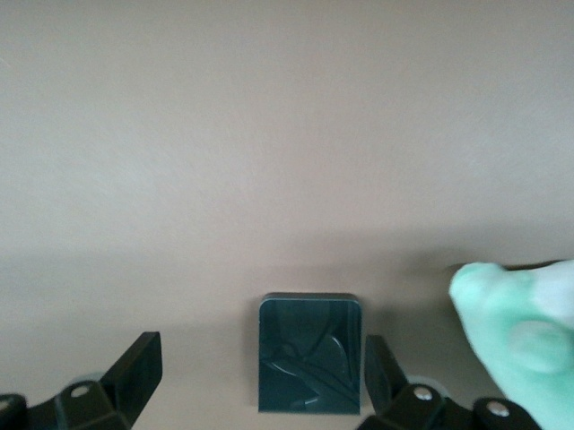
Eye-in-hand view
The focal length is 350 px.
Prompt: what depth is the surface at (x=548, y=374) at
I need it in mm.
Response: approximately 158 mm

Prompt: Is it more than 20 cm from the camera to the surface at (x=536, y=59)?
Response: yep

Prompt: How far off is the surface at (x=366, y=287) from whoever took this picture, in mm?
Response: approximately 247 mm

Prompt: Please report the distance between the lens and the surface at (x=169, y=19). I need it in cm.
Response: approximately 24.4 cm

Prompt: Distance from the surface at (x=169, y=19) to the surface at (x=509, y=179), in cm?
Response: approximately 26.5 cm

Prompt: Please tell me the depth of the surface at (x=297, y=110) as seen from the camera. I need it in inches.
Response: approximately 9.6 in

